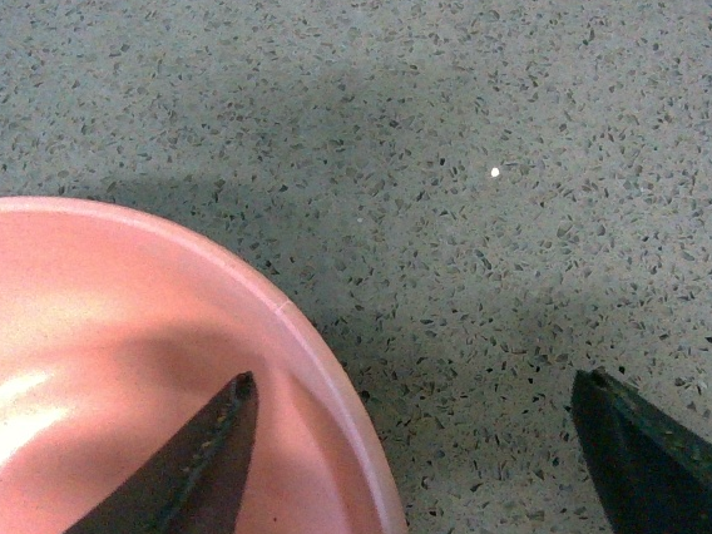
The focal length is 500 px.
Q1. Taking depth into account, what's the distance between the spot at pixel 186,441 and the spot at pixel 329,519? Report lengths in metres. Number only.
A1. 0.055

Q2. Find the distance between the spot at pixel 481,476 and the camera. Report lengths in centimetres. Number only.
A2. 12.6

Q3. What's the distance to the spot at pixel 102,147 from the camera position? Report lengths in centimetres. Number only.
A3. 16.5

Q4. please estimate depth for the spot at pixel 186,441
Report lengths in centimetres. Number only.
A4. 7.8

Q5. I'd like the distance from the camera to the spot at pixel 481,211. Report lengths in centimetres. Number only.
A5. 15.0

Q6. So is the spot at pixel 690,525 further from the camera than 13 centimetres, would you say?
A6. no

